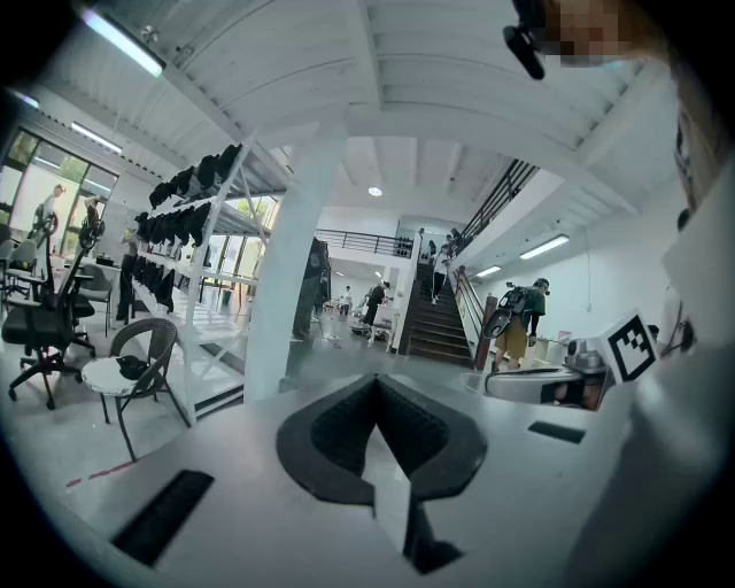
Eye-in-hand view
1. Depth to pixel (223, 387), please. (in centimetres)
97.3 centimetres.
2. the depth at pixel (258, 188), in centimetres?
128.7 centimetres.
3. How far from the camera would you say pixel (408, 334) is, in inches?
112.0 inches.
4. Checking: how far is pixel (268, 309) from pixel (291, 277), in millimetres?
279 millimetres.
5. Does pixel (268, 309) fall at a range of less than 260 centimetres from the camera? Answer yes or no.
Yes.
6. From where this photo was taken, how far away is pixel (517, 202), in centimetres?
199.6 centimetres.
